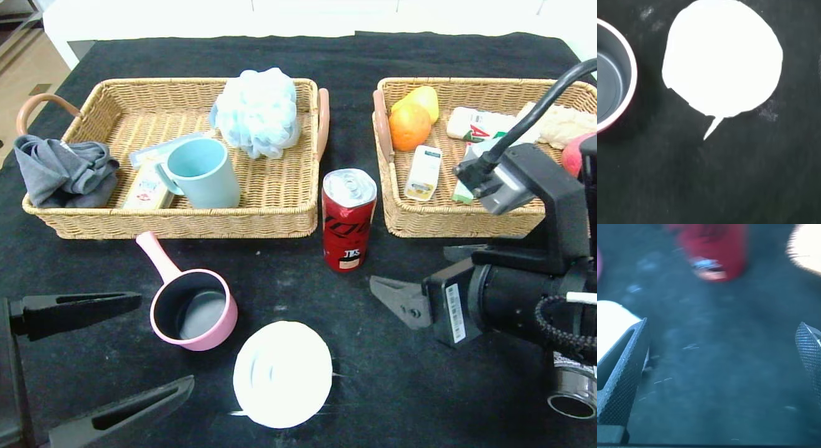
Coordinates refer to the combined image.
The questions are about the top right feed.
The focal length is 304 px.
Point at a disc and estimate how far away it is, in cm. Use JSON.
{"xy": [723, 56], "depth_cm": 25.8}
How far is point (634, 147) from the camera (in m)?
0.248
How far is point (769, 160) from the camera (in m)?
0.272
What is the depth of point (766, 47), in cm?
27.0
